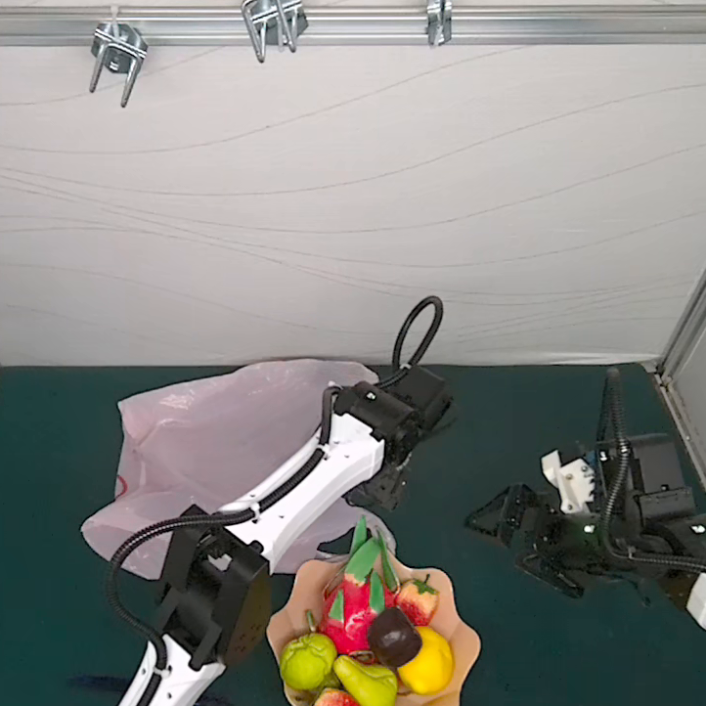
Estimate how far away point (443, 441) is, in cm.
82.7
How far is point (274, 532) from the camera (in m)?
0.62
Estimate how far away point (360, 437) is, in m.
0.69
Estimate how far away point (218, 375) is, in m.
1.09
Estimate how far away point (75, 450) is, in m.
1.14
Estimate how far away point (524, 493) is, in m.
0.74
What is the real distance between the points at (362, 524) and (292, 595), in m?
0.13
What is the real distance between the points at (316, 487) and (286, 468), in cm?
3.3
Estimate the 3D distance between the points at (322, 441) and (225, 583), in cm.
16.4
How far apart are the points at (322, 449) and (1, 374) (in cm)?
81.8
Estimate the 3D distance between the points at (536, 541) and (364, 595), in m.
0.23
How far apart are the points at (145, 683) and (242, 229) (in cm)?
68.4
